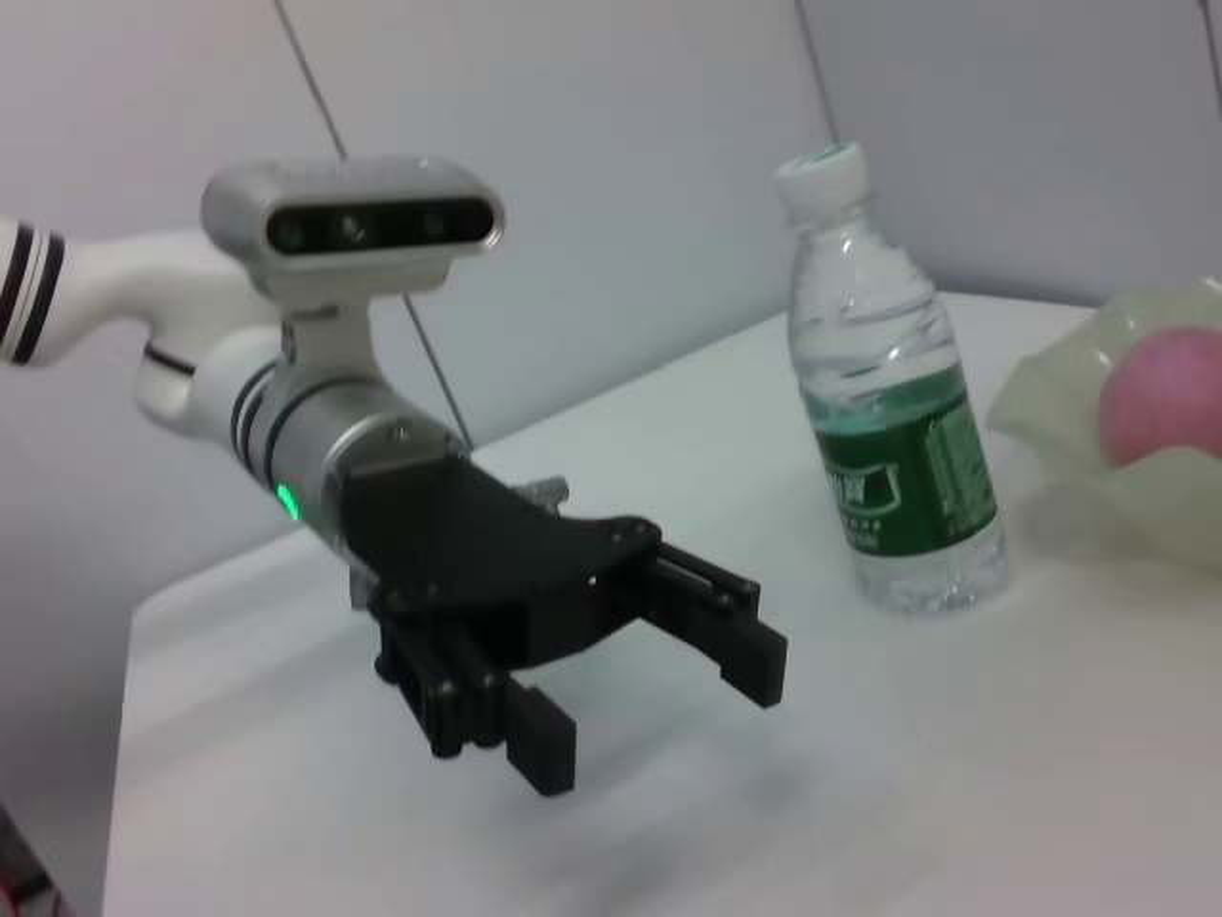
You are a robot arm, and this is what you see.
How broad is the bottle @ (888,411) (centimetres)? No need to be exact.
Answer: 6 cm wide.
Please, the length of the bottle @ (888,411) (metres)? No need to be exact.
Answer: I make the bottle @ (888,411) about 0.17 m.
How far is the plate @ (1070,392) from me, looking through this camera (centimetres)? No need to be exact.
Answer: Close to 49 cm.
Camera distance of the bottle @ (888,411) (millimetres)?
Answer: It's 404 mm away.
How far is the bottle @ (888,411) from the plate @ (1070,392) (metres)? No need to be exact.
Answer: Looks like 0.13 m.
